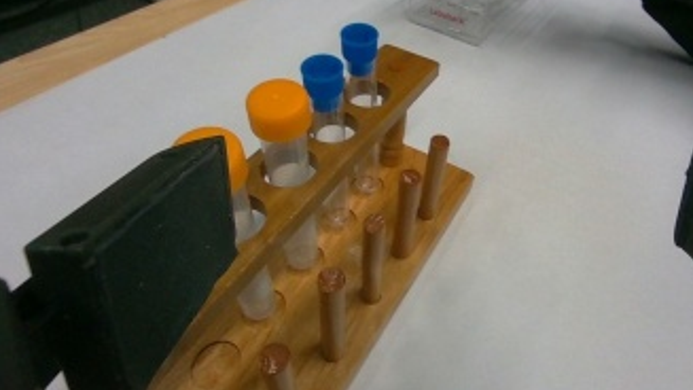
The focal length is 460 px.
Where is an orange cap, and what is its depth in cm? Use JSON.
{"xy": [278, 104], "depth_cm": 15.0}
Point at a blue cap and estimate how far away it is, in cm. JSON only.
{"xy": [323, 66], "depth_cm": 17.8}
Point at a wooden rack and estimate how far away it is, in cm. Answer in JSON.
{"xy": [212, 361], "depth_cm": 19.3}
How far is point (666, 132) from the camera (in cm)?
35.7
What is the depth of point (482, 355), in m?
0.221
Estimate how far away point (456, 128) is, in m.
0.344
